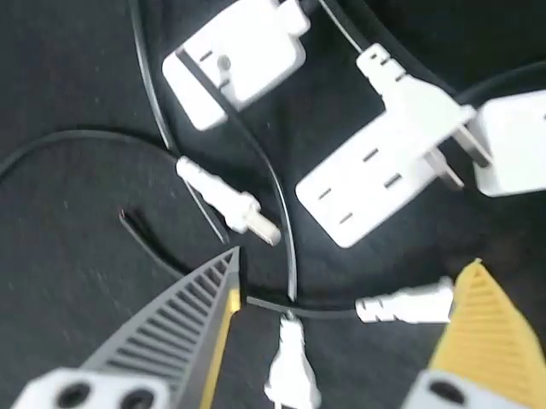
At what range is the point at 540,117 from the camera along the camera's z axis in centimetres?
11.9

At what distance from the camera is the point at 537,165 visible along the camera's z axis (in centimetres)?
12.0

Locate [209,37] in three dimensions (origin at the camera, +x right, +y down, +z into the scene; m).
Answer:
(-0.020, -0.061, 0.146)

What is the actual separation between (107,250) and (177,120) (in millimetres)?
83

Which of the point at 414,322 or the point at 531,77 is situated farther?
the point at 414,322

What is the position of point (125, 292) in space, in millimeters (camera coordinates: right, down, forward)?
(-75, 50, 210)

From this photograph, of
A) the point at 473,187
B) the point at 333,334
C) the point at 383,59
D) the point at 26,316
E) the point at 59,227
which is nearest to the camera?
the point at 383,59

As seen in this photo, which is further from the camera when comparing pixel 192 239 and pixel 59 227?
pixel 59 227

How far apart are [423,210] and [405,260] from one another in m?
0.023

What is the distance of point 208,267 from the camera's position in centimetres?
11.6

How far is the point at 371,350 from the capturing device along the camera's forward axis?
0.177m

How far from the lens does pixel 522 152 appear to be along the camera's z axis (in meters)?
0.121

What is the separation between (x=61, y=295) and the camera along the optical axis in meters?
0.225

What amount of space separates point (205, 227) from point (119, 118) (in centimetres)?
6.7

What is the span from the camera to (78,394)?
0.073 metres

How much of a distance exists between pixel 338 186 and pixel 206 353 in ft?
0.253

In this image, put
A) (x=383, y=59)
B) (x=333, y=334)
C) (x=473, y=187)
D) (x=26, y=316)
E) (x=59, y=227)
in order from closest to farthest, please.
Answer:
(x=383, y=59)
(x=473, y=187)
(x=333, y=334)
(x=59, y=227)
(x=26, y=316)

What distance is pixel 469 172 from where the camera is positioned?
0.149 meters

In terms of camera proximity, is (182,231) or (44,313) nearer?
(182,231)

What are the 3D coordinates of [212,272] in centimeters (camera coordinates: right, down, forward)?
(-1.5, 2.2, 11.6)

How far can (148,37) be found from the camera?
0.569ft

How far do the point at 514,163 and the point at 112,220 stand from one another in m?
0.178
